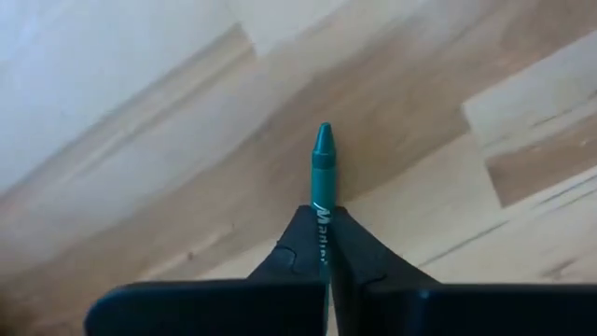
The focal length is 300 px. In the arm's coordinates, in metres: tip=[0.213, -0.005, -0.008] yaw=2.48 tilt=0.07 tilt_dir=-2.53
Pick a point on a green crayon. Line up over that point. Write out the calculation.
Green crayon: pixel (321, 177)
Spot straight below the gripper: (328, 223)
Gap right in the picture ≈ -0.003 m
Gap up in the picture ≈ 0.020 m
Picture right, in the arm's axes = (cos(yaw), sin(yaw)) = (cos(2.48), sin(2.48)) = (-0.789, 0.614)
Picture up, in the arm's axes = (-sin(yaw), cos(yaw)) = (-0.614, -0.789)
Move = gap right · picture right + gap up · picture up = -0.003 · (-0.789, 0.614) + 0.020 · (-0.614, -0.789) = (-0.010, -0.018) m
Target = tip + move = (0.213, -0.005) + (-0.010, -0.018) = (0.203, -0.023) m
Distance to move = √((-0.010)² + (-0.018)²) = 0.021 m
Already lined up (within 0.02 m)? 0.021 ≥ 0.02, so no
